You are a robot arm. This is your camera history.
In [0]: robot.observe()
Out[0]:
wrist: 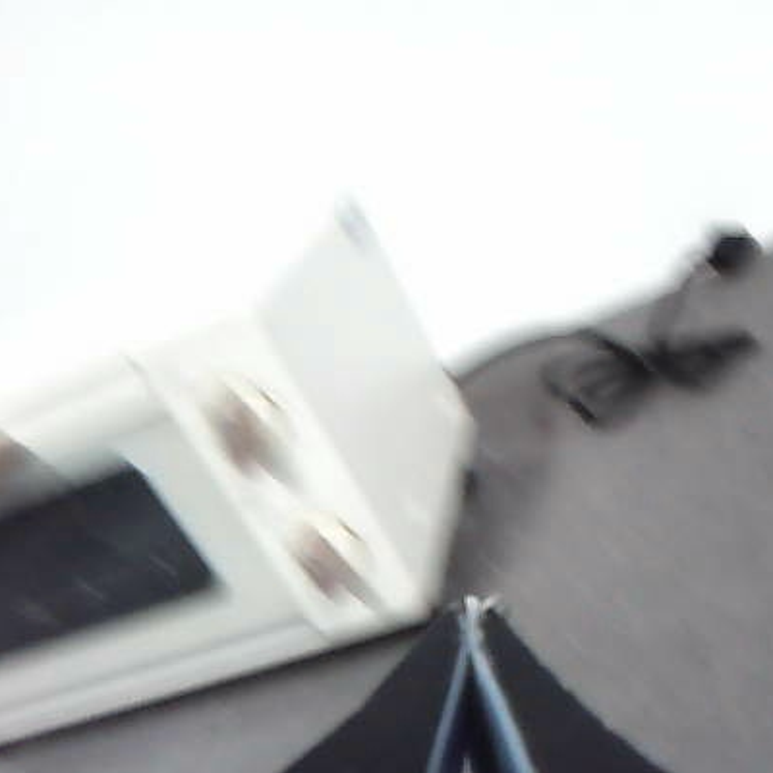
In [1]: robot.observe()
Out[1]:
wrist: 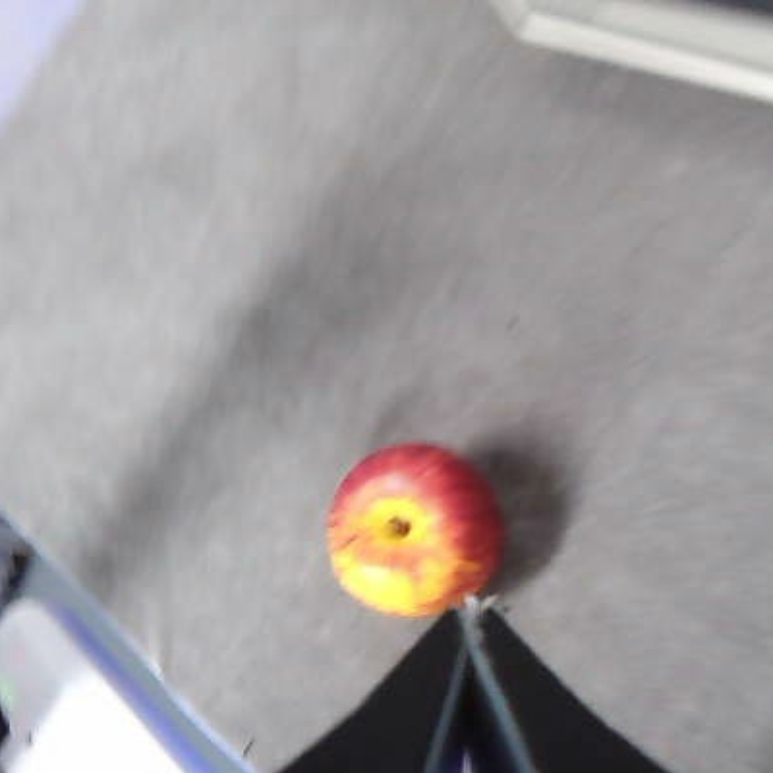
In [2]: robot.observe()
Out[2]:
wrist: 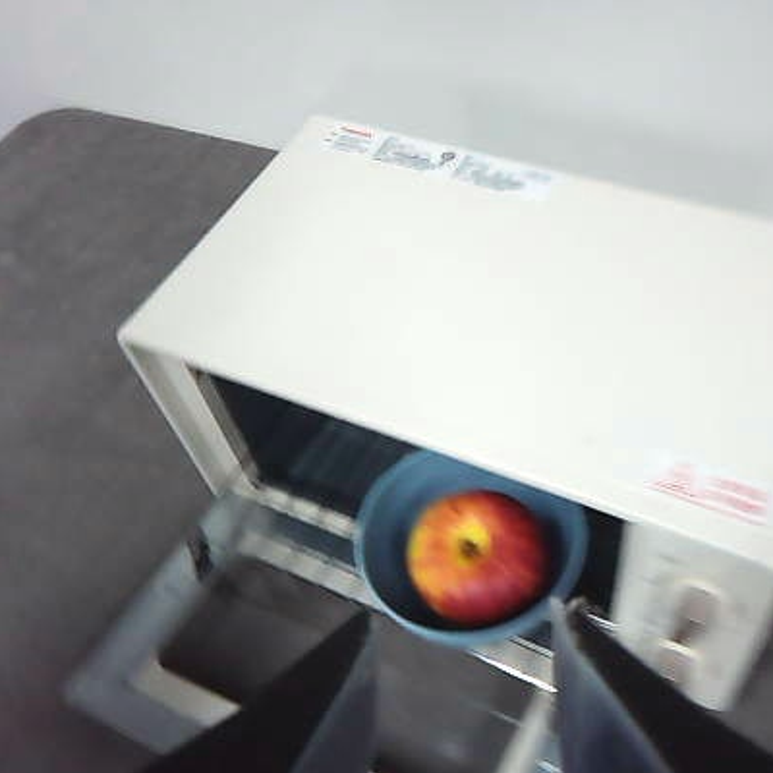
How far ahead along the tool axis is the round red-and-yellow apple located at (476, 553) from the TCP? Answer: 0.279 m.
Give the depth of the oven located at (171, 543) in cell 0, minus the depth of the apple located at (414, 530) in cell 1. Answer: 0.081 m.
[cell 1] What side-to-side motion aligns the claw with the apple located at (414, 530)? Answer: Left 0.024 m.
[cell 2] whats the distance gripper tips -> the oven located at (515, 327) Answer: 0.322 m.
